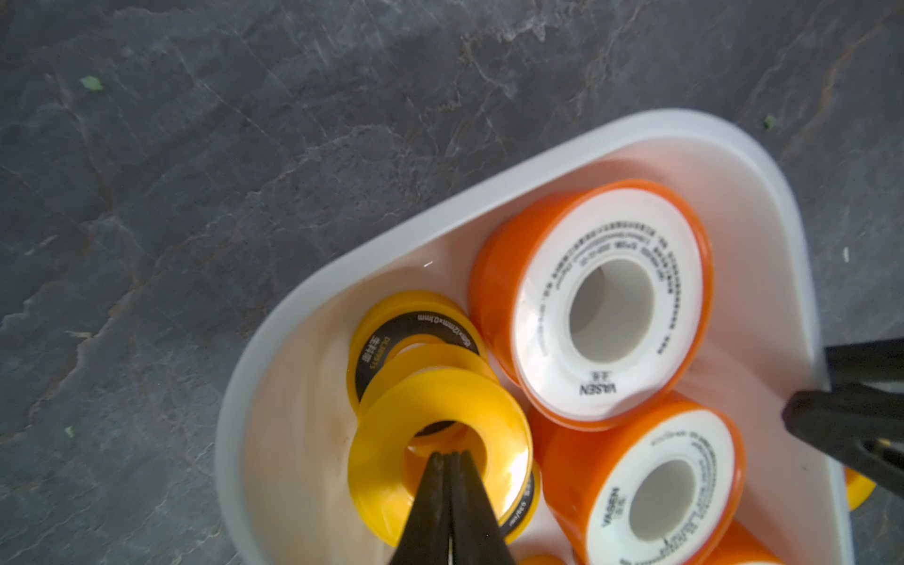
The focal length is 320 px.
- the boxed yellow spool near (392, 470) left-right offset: 1.7 centimeters left
